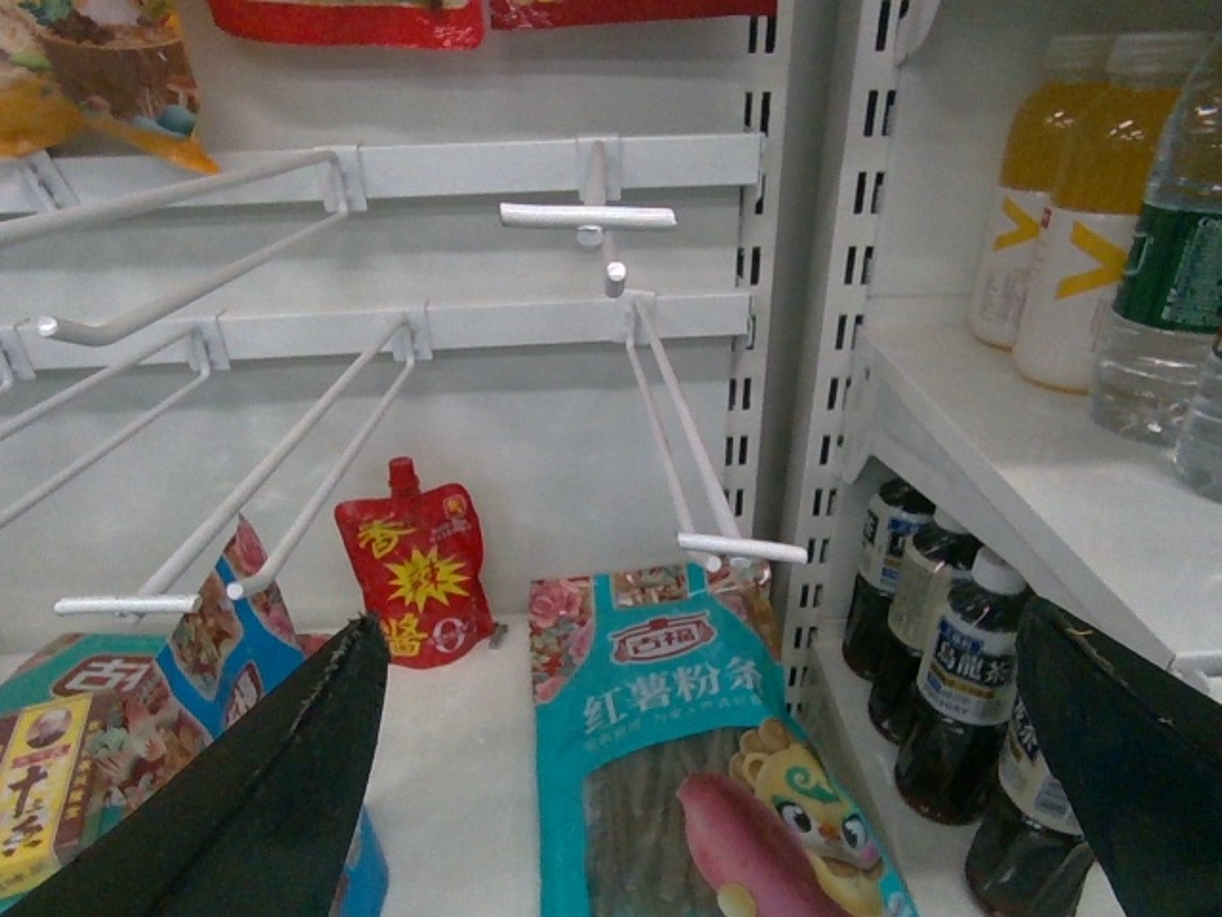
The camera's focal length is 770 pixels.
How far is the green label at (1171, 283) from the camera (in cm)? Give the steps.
Physical size ≈ 5.4 cm
Edge pixels: (1165, 330), (1181, 210)
Size in the image = √((1181 - 1165)² + (330 - 210)²) = 121 px
Distance = focal length × physical size / size in the image = 770 × 5.4 / 121 = 34.4 cm
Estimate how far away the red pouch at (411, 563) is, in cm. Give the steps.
Physical size ≈ 9.2 cm
Edge pixels: (359, 582), (482, 540)
Size in the image = √((482 - 359)² + (582 - 540)²) = 130 px
Distance = focal length × physical size / size in the image = 770 × 9.2 / 130 = 54.5 cm
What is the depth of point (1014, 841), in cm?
43.6
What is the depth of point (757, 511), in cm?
65.4
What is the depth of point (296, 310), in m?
0.497
